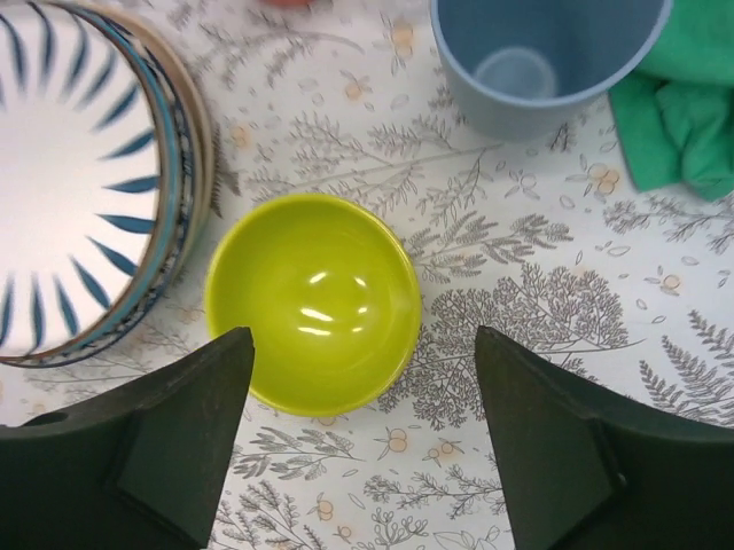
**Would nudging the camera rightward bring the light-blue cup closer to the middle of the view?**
yes

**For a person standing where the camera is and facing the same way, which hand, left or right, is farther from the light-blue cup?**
left

